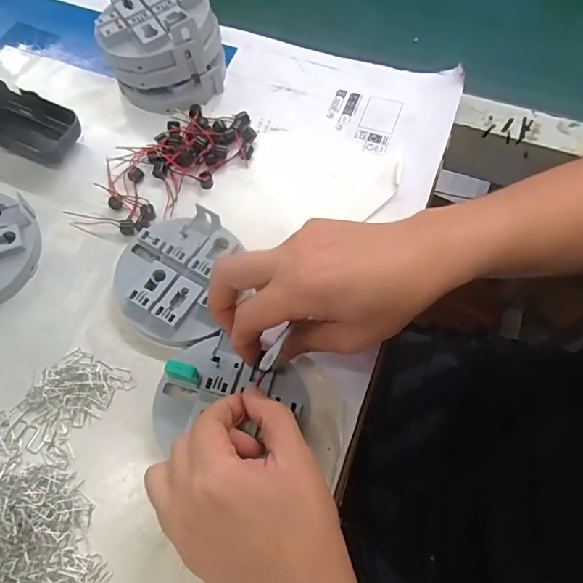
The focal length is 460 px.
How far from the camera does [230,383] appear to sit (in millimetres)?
306

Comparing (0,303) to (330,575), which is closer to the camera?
(330,575)

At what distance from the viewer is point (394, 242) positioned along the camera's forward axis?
27.4cm

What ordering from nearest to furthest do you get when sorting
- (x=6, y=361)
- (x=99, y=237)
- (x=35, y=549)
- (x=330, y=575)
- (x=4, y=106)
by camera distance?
1. (x=330, y=575)
2. (x=35, y=549)
3. (x=6, y=361)
4. (x=99, y=237)
5. (x=4, y=106)

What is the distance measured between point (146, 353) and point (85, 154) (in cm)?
20.0

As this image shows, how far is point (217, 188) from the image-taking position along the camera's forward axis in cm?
39.7

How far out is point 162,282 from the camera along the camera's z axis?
0.340 metres

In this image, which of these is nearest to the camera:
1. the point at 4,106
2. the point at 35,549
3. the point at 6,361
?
the point at 35,549

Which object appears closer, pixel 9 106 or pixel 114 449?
pixel 114 449

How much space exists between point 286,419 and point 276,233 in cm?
16.4

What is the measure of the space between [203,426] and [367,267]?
0.129 meters

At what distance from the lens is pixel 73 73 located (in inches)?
17.81

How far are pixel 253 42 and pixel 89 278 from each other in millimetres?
289

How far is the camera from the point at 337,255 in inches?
10.21

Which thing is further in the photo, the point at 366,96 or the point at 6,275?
the point at 366,96

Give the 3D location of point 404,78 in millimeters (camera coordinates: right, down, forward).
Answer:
(105, -198, 448)

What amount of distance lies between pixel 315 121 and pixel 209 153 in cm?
10.6

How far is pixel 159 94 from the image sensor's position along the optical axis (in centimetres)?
42.2

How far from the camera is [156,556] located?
279mm

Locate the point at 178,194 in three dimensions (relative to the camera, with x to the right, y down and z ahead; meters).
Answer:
(-0.097, -0.082, 0.393)

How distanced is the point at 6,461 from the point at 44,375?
62 millimetres

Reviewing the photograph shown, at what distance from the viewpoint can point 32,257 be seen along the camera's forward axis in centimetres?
35.6

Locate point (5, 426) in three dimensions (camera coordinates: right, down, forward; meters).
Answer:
(-0.202, 0.095, 0.308)
